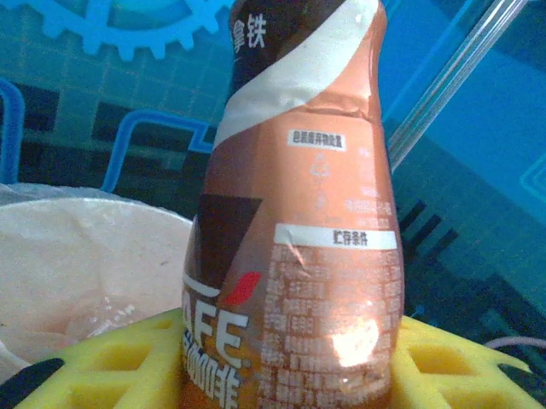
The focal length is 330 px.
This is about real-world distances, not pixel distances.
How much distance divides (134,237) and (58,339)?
98 millimetres

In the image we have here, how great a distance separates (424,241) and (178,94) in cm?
55.9

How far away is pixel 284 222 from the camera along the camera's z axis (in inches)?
2.41

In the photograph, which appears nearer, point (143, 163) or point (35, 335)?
point (35, 335)

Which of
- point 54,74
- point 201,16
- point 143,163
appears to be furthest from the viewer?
point 143,163

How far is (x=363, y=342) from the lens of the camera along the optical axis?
0.060 metres

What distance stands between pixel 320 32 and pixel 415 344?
6.8 cm

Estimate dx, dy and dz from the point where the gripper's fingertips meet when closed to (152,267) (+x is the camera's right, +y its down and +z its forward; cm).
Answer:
(-11.2, 2.4, 21.1)

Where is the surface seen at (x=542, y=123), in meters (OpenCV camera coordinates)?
(0.452, -0.136, 0.552)

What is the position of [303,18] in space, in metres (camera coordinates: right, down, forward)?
(0.006, -0.038, 0.068)

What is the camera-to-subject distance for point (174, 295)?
0.314 m

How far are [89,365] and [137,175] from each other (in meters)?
0.460

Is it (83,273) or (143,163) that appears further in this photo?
(143,163)

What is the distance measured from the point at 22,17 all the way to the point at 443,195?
702 millimetres

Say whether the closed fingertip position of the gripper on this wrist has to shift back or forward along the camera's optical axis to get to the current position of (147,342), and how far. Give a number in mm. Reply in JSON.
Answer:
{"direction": "back", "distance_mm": 23}

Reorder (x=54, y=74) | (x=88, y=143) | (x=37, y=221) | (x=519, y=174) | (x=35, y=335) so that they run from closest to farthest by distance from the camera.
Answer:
(x=37, y=221)
(x=35, y=335)
(x=54, y=74)
(x=88, y=143)
(x=519, y=174)

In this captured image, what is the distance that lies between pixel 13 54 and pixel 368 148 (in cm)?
40.0

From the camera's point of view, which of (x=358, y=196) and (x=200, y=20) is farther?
(x=200, y=20)

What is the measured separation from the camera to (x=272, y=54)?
70 millimetres

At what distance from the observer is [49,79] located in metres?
0.353

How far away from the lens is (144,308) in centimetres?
31.5

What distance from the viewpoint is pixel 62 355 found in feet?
0.212

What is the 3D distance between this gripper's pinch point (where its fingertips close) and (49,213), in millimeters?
215

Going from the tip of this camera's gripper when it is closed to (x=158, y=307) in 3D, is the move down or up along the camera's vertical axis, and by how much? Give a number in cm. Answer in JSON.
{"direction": "down", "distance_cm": 6.4}

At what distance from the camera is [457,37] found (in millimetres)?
596

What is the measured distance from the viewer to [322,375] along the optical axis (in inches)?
2.24

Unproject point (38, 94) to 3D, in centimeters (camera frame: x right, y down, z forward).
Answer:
(-25.5, -12.0, 35.7)
